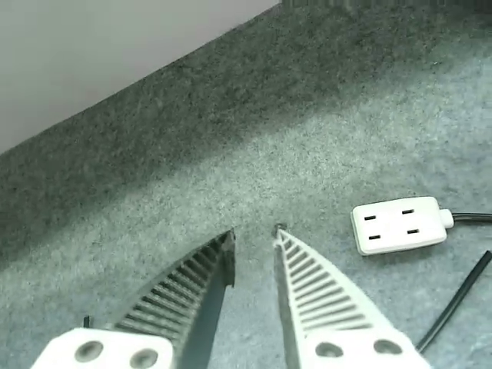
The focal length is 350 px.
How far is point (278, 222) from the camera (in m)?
0.247
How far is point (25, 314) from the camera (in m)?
0.294
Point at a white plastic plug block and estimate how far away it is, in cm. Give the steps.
Position in the image: (400, 224)
Edges: (354, 232), (452, 216)
Span in pixels = sqrt((452 - 354)**2 + (232 - 216)**2) = 99 px
True span ~ 5.7 cm
Distance from the camera = focal length * true span / span in pixels = 350 * 5.7 / 99 = 20.2 cm
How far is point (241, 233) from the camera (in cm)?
25.4
